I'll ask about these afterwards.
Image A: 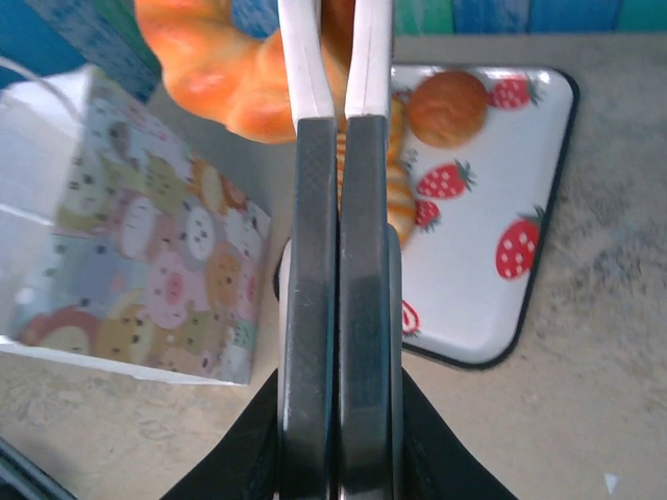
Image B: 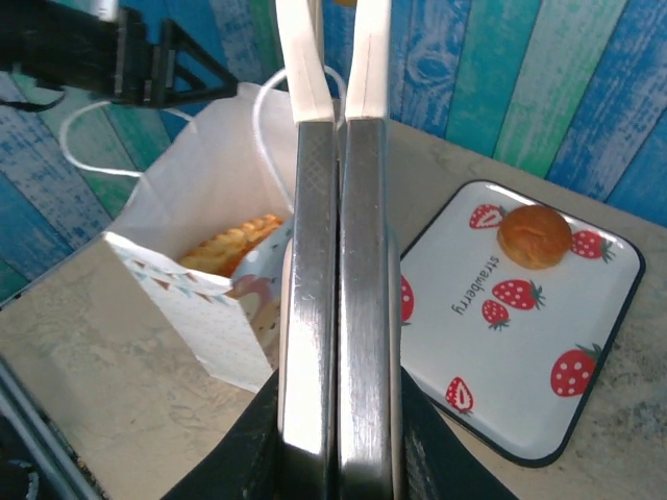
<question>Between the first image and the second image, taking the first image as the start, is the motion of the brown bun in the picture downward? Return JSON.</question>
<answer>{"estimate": "yes"}</answer>
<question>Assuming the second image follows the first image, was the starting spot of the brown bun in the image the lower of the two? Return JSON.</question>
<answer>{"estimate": "no"}</answer>
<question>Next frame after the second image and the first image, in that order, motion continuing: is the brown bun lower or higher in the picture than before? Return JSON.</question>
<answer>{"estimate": "higher"}</answer>
